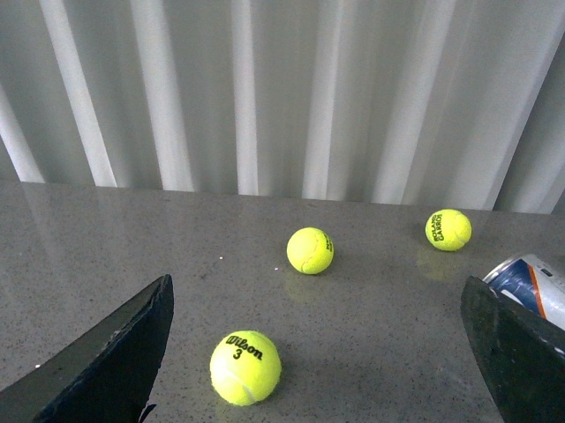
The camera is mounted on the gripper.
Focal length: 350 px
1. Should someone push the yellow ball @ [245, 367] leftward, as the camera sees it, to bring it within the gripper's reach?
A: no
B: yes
A
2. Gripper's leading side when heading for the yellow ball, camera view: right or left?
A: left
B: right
A
